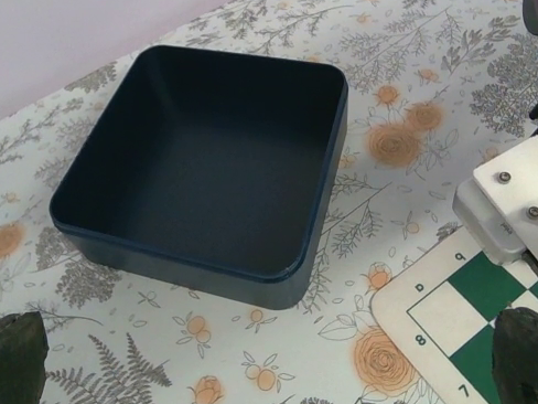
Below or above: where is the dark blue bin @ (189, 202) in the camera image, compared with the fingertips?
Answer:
above
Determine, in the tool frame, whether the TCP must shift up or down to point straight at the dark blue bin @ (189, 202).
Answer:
down
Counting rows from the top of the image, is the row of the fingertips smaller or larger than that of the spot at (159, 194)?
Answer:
larger
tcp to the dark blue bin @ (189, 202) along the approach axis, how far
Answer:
10.6 inches
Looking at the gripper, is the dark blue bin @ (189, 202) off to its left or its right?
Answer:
left
